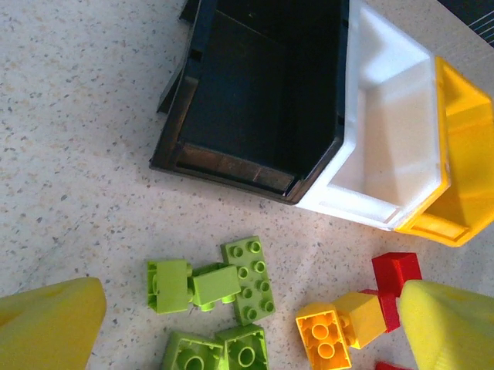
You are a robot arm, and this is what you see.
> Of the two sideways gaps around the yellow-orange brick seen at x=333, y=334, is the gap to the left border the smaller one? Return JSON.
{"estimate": "no"}
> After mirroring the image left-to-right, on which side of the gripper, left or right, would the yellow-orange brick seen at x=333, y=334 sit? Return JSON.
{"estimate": "left"}
